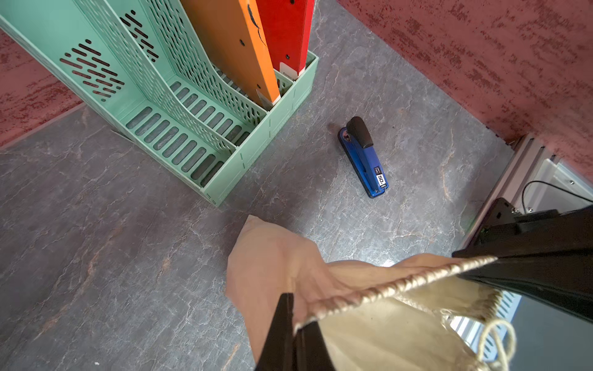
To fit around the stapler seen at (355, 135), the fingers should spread 5.4 centimeters.
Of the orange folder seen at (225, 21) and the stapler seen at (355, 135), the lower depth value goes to the orange folder.
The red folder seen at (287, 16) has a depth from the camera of 30.5 centimeters.
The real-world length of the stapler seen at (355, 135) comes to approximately 14.8 centimeters.
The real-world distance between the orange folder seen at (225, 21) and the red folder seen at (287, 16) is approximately 10.9 centimeters.
